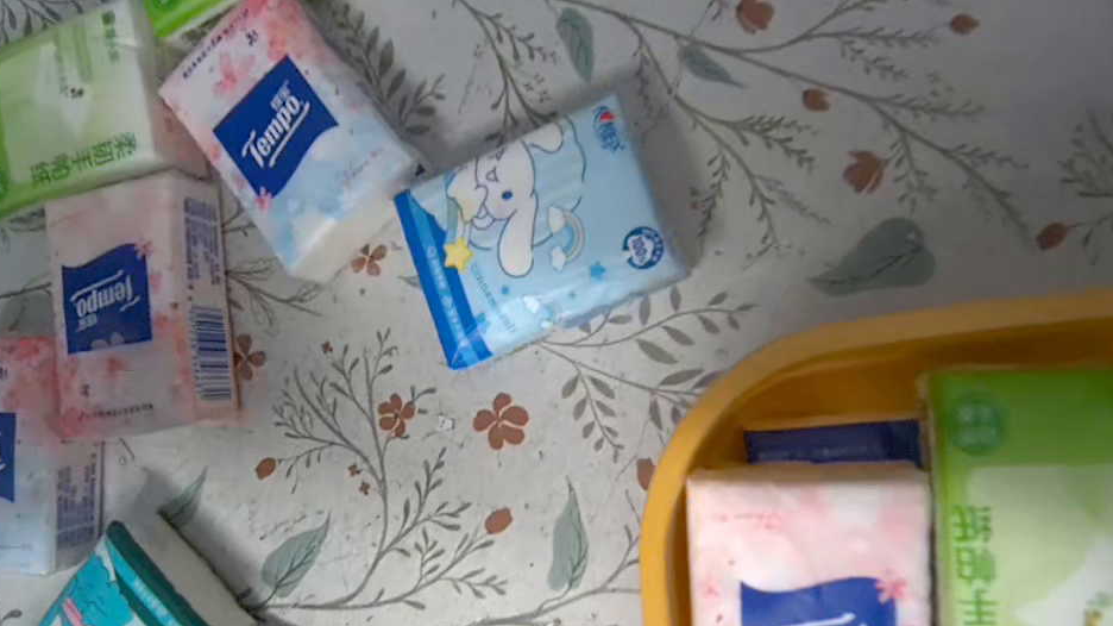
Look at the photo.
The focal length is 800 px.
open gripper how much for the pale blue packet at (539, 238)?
I'd put it at 73 millimetres.
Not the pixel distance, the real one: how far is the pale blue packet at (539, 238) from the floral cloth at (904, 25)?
My estimate is 126 millimetres.
